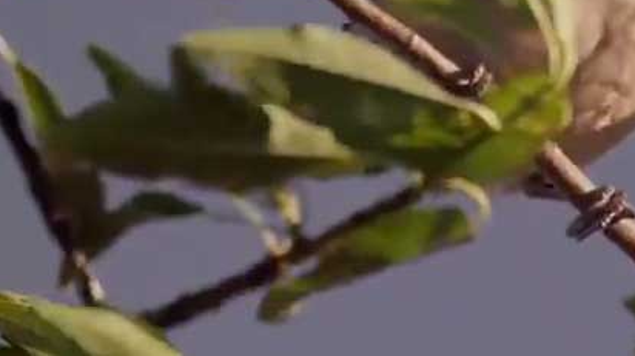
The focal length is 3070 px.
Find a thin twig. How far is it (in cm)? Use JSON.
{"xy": [272, 265], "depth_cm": 60.0}
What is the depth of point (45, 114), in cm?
58.1
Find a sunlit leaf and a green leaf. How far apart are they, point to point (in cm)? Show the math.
Sunlit leaf: pixel (198, 136), depth ≈ 56.5 cm
Green leaf: pixel (352, 91), depth ≈ 56.8 cm
Offset across the image ≈ 2.9 cm
Depth offset = 56.8 − 56.5 = 0.3 cm
Total distance = √(offset across the image² + depth offset²) = √(2.9² + 0.3²) = 2.9 cm
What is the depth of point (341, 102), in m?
0.57
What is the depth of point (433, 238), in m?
0.58
